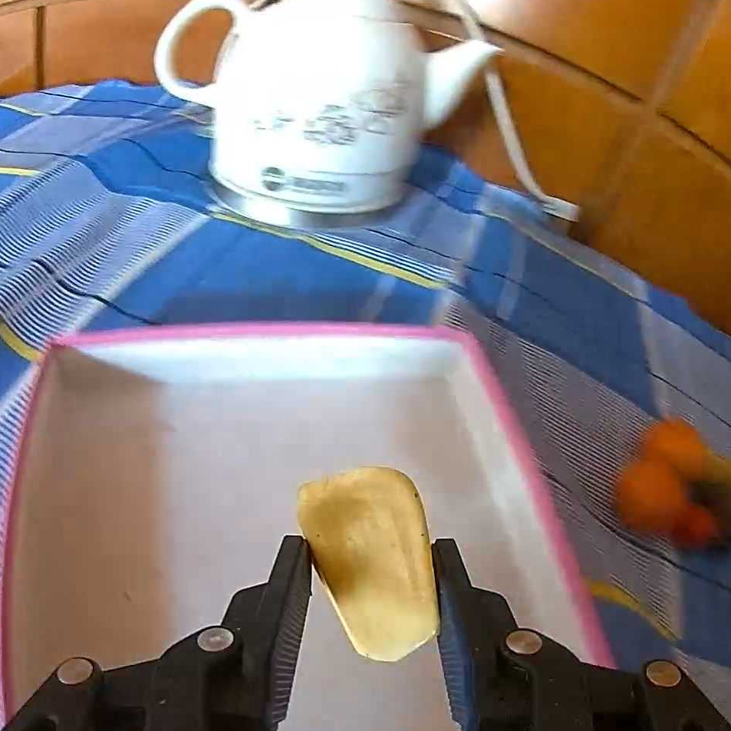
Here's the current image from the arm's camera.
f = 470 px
Query: Quick one: is the yellow fruit slice at (363, 520) under 10 millimeters wide? Reply YES or NO.
Result: NO
Query: Give the depth of the white ceramic kettle at (325, 94) relative to the camera.
Result: Roughly 227 millimeters
